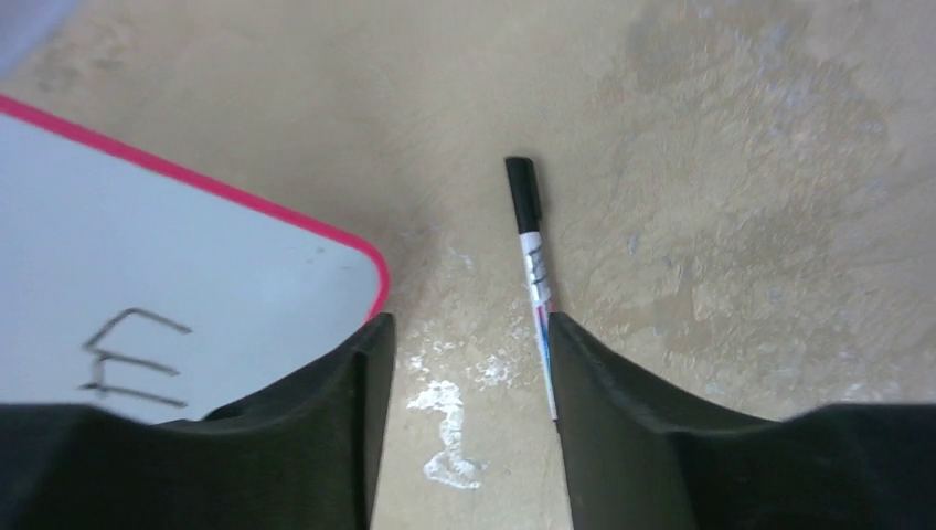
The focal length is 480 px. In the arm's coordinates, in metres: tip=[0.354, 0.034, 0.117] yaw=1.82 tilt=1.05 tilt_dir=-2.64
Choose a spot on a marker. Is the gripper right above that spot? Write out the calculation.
Marker: pixel (521, 173)
Going straight down, the gripper lands at: (556, 320)
Error right in the image ≈ -0.013 m
Error up in the image ≈ 0.075 m
Image right, in the arm's axes = (cos(yaw), sin(yaw)) = (cos(1.82), sin(1.82)) = (-0.247, 0.969)
Image up, in the arm's axes = (-sin(yaw), cos(yaw)) = (-0.969, -0.247)
Move = error right × image right + error up × image up = -0.013 × (-0.247, 0.969) + 0.075 × (-0.969, -0.247) = (-0.069, -0.031) m
Goal = tip + move = (0.354, 0.034) + (-0.069, -0.031) = (0.285, 0.003) m
Distance to move = √((-0.069)² + (-0.031)²) = 0.076 m
Lined up (within 0.02 m)? 0.076 ≥ 0.02, so no
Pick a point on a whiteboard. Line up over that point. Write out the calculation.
Whiteboard: pixel (180, 289)
Going straight down, the gripper lands at: (556, 320)
Error right in the image ≈ -0.140 m
Error up in the image ≈ 0.014 m
Image right, in the arm's axes = (cos(yaw), sin(yaw)) = (cos(1.82), sin(1.82)) = (-0.247, 0.969)
Image up, in the arm's axes = (-sin(yaw), cos(yaw)) = (-0.969, -0.247)
Move = error right × image right + error up × image up = -0.140 × (-0.247, 0.969) + 0.014 × (-0.969, -0.247) = (0.021, -0.139) m
Goal = tip + move = (0.354, 0.034) + (0.021, -0.139) = (0.375, -0.105) m
Distance to move = √(0.021² + (-0.139)²) = 0.141 m
Lined up before the move (within 0.02 m)? 0.141 ≥ 0.02, so no
